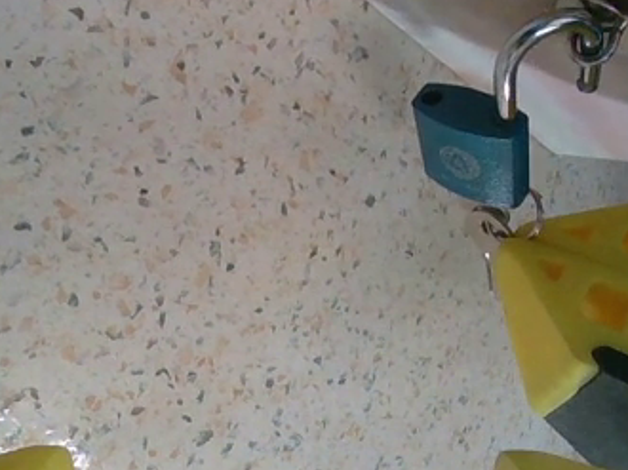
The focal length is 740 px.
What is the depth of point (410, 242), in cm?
20.3
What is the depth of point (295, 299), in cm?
17.4
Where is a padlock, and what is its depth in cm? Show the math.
Location: (472, 149)
Opposite edges: (471, 88), (471, 198)
Apparent span = 198 - 88 = 110 px
Physical span ≈ 2.5 cm
Distance = focal length × physical span / apparent span = 740 × 2.5 / 110 = 16.8 cm
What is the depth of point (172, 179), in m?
0.143
